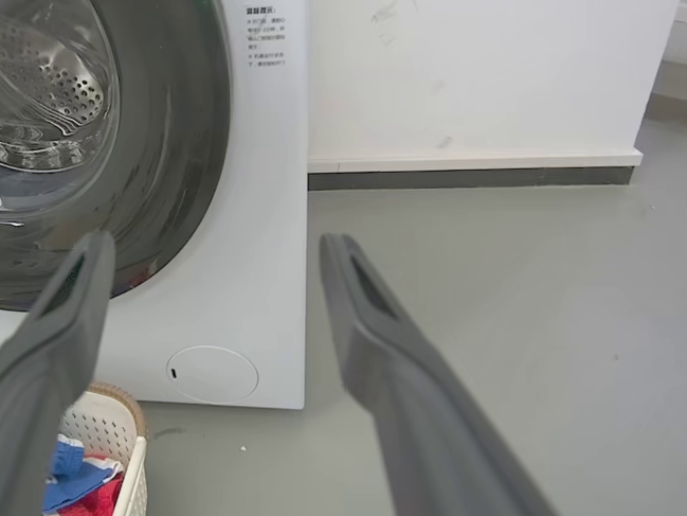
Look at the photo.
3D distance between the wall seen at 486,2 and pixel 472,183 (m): 0.36
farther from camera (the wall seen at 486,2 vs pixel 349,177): pixel 349,177
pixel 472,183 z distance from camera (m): 1.19
